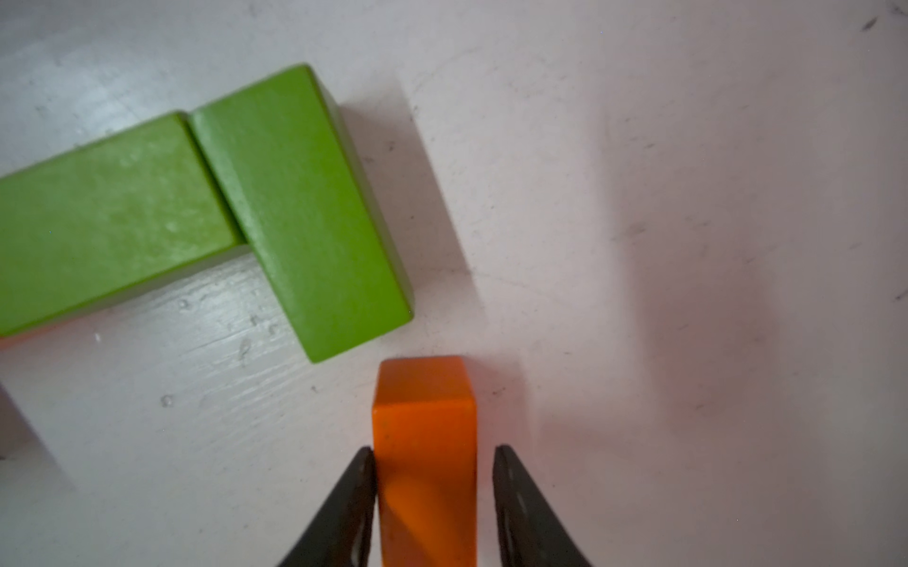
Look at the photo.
In 3D, how far are the fingertips from the orange block @ (425,442)? Tell me briefly.
Answer: About 15 mm.
